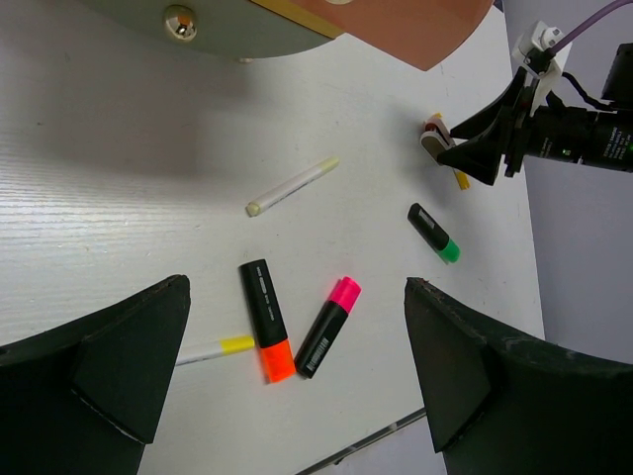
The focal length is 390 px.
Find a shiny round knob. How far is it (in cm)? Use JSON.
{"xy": [179, 19], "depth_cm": 24.7}
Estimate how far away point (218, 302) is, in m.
0.32
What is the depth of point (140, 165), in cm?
28.9
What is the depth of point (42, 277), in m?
0.24
